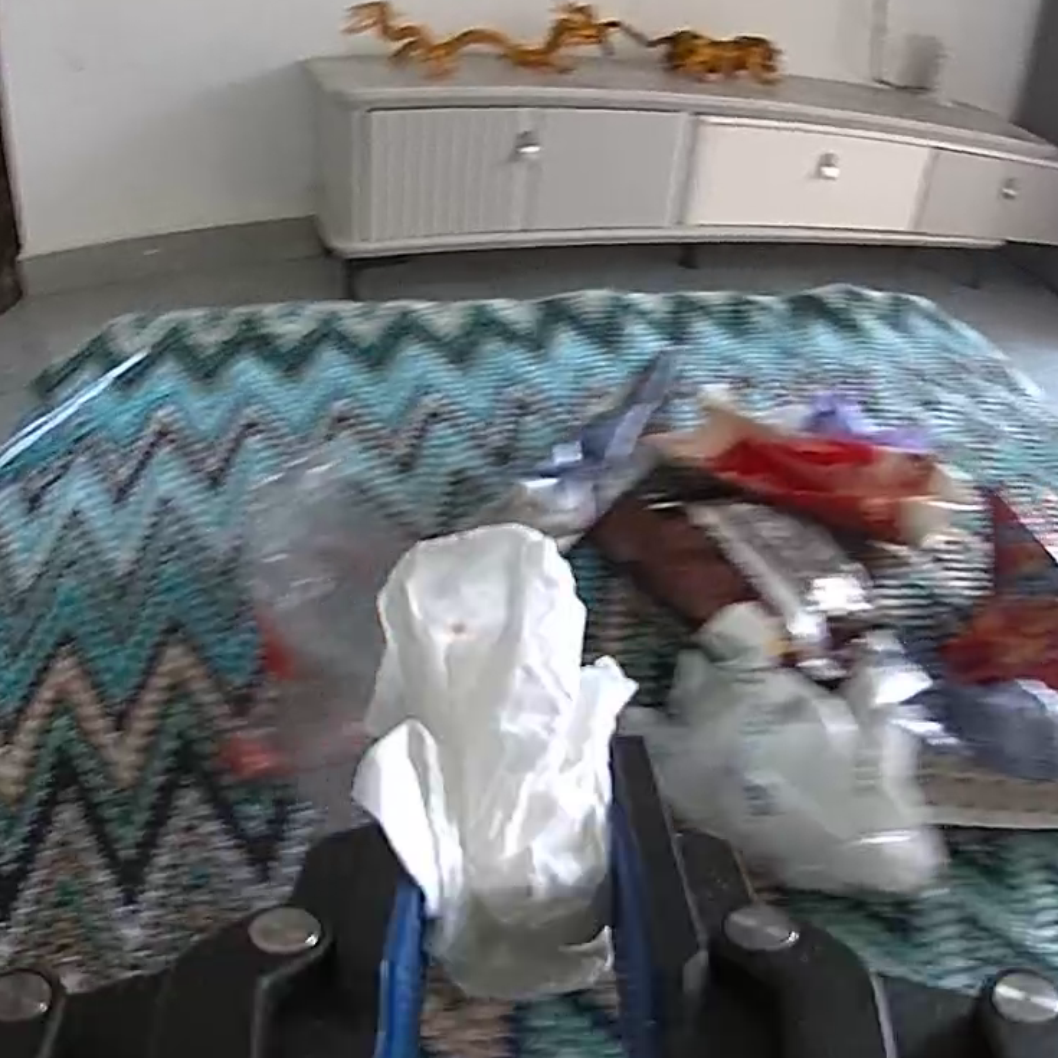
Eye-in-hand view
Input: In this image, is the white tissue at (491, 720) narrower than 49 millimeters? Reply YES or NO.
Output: YES
